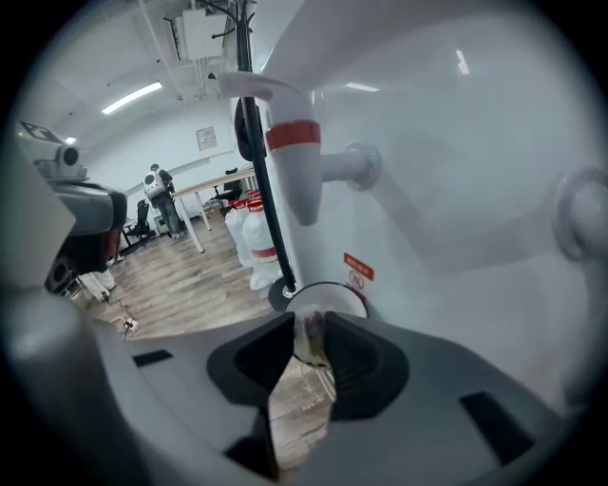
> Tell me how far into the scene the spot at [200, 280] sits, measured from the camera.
1.139 m.
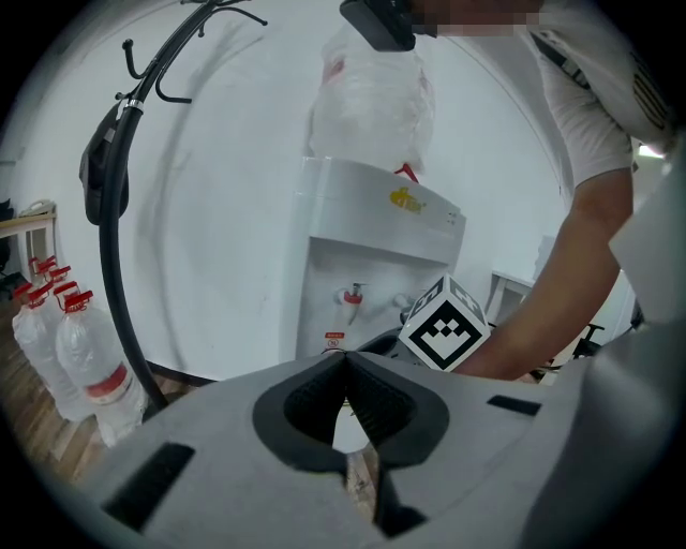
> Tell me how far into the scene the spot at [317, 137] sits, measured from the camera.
0.313 m.
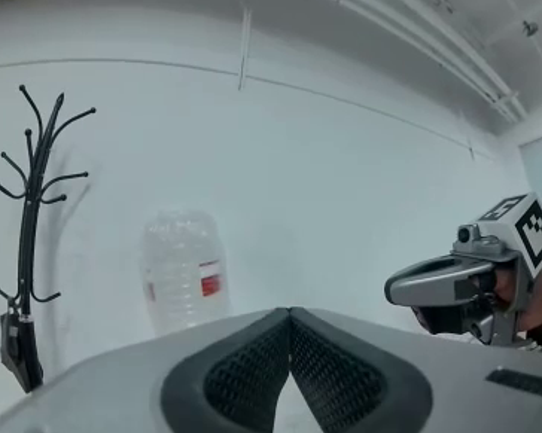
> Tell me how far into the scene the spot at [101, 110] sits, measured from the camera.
0.868 m.
